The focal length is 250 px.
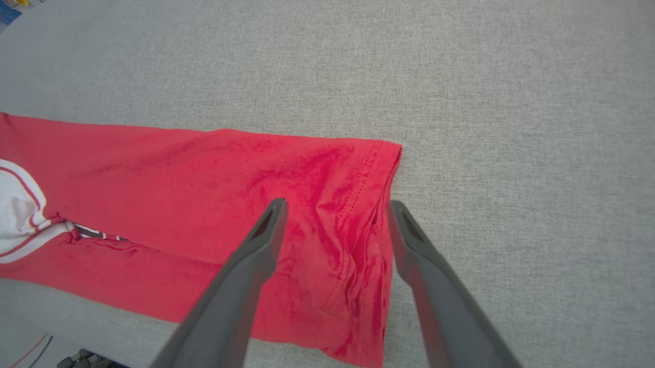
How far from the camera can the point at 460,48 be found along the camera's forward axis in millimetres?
180

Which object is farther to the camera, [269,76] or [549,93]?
[269,76]

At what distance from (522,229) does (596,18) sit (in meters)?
0.17

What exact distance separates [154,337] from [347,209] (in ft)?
0.56

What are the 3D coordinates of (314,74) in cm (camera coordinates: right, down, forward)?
(-0.9, -8.6, 19.7)

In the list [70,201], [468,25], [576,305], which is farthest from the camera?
[70,201]

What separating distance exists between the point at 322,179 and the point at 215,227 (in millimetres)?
83

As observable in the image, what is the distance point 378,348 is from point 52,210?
0.29 m

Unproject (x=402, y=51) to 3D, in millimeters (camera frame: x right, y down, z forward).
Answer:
(57, -99, 188)

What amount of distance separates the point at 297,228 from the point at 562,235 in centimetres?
15.6

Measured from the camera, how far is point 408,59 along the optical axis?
18.5 cm

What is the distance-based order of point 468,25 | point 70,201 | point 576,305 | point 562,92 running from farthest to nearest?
point 70,201 → point 468,25 → point 562,92 → point 576,305

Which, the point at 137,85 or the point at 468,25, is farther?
the point at 137,85

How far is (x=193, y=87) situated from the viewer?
0.22m

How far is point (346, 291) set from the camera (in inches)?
5.92

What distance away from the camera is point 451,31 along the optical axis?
0.18 metres

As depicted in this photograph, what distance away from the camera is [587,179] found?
14.4 cm

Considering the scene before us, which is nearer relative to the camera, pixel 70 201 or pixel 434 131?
pixel 434 131

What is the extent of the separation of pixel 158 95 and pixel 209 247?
0.509 ft

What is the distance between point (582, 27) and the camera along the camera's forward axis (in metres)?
0.17

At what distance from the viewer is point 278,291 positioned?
0.527ft

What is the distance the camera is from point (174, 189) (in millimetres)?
190

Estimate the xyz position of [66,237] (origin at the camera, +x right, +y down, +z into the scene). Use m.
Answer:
(-0.220, 0.046, 0.204)
